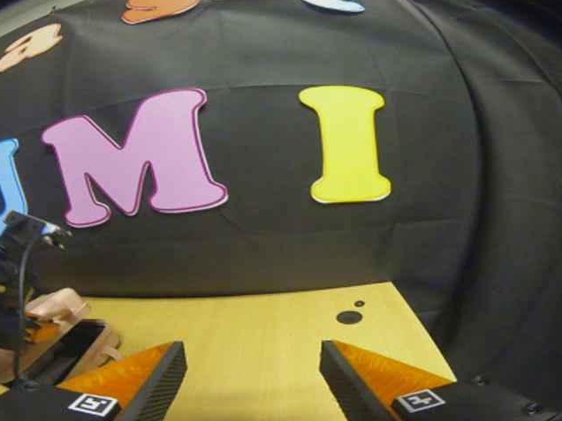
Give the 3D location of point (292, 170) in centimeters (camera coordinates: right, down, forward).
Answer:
(2.2, -8.5, 49.4)

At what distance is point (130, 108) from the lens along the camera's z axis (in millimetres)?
400

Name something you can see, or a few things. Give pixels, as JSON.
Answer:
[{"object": "lid", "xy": [61, 306]}]

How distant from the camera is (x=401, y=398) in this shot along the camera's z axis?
0.06 metres

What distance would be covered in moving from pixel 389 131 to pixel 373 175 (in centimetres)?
11.5

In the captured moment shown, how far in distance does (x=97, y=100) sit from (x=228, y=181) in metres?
0.34

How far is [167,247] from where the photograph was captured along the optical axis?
52.3 cm

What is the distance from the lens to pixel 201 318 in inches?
19.93

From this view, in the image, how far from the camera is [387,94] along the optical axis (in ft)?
1.49

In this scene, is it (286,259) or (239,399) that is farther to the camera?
(286,259)

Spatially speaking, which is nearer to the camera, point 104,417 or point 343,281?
point 104,417

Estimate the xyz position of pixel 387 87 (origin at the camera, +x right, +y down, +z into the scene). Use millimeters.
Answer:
(227, -301, 450)

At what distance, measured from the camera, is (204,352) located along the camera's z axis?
405mm

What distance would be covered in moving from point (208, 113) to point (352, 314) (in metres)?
0.52

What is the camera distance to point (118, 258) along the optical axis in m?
0.52

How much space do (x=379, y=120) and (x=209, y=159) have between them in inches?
13.38

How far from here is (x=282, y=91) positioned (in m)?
0.43

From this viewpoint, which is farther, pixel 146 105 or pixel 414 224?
pixel 414 224
